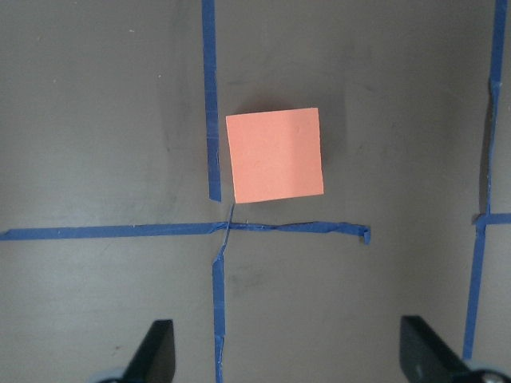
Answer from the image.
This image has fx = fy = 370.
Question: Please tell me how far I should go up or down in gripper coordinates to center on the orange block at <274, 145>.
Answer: up by 3.1 in

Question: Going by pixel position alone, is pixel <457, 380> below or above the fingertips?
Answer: below

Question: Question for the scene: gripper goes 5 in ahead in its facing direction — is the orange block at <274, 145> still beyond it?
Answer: nope

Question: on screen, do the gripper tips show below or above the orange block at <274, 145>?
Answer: below

